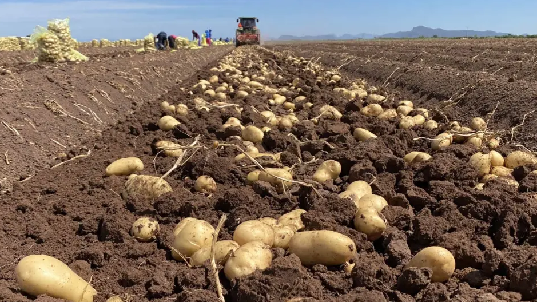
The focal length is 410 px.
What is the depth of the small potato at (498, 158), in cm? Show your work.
Opposite edges: (490, 157), (506, 157)
Actual span ≈ 14.4 cm
Apparent span = 506 − 490 = 16 px
Depth = focal length × actual span / apparent span = 410 × 14.4 / 16 = 369.0 cm
